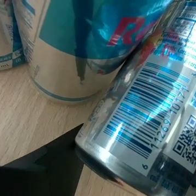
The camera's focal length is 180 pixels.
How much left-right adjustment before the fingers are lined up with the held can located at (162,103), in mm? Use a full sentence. Relative to the jaws, the side-to-side position of the held can located at (162,103) is 6 mm right.
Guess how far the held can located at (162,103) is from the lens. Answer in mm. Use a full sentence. In camera coordinates, the held can located at (162,103) has a depth of 69 mm.
